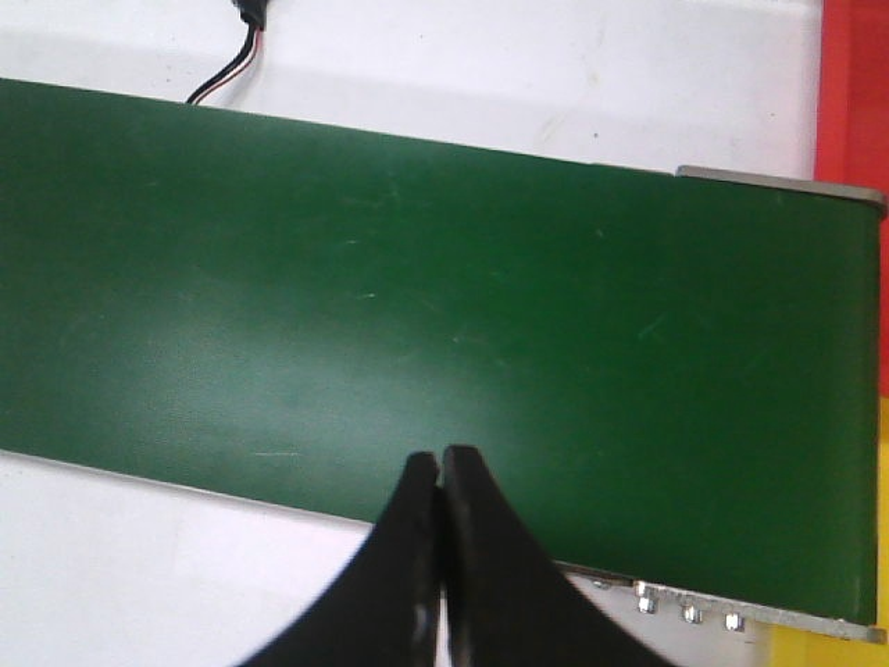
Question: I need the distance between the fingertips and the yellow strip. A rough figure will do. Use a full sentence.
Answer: The distance from the fingertips to the yellow strip is 0.22 metres.

